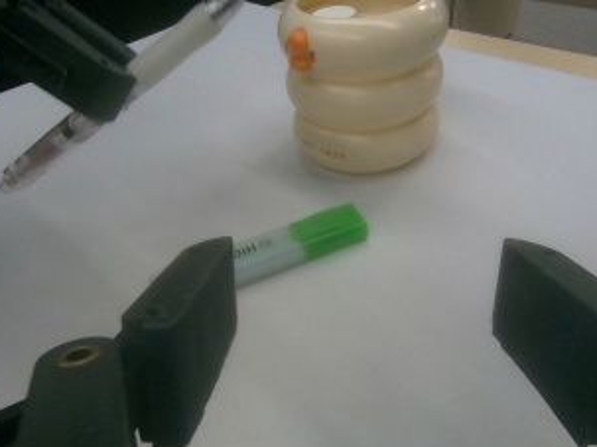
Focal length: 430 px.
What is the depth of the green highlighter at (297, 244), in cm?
24.4
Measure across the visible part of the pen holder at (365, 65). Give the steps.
Actual size ≈ 9.3 cm
Edges: (288, 86), (440, 86)
Size in the image = 440 - 288 = 152 px
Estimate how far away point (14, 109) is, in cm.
40.6
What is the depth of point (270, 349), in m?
0.203
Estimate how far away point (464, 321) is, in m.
0.204
